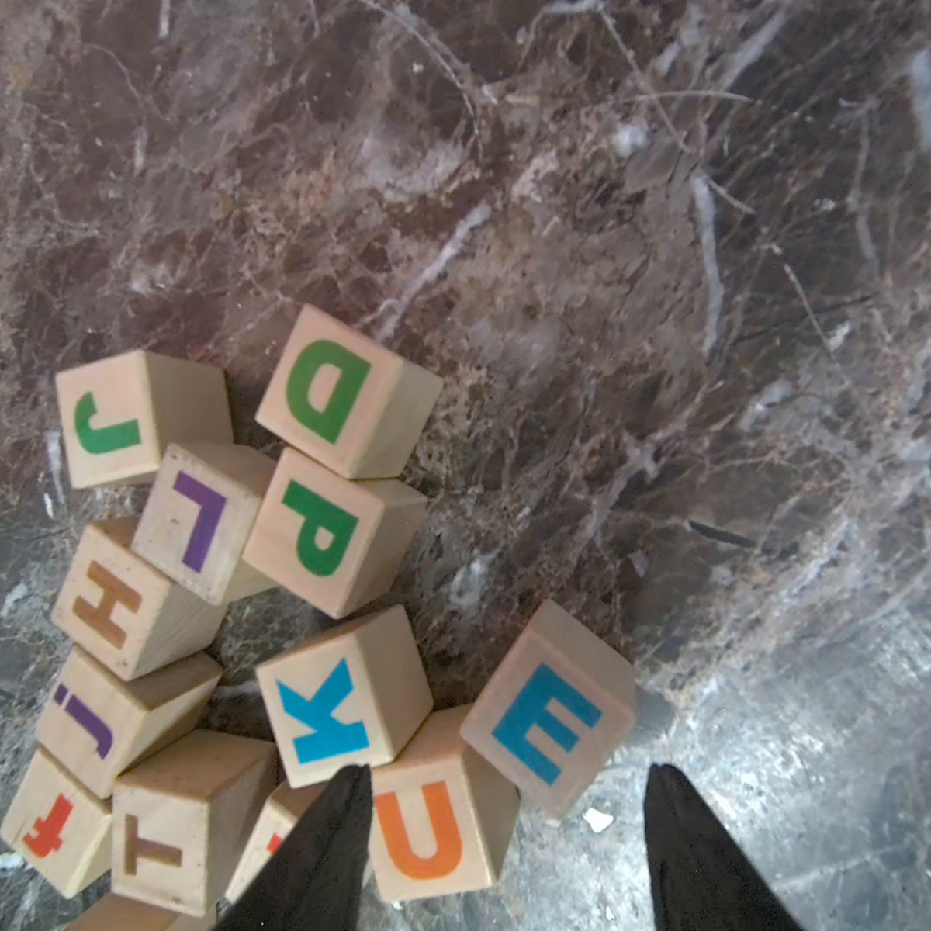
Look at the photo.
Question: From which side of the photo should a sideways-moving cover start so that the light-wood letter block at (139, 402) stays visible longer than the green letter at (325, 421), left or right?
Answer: right

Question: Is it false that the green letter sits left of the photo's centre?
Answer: no

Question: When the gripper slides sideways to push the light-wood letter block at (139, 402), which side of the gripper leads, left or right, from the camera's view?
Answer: left

